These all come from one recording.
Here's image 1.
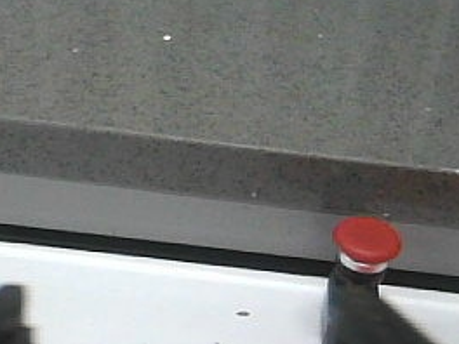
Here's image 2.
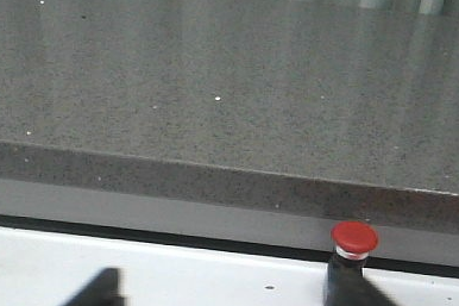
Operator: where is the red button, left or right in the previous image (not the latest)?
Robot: Right
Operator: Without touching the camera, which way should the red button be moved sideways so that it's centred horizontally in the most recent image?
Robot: Left
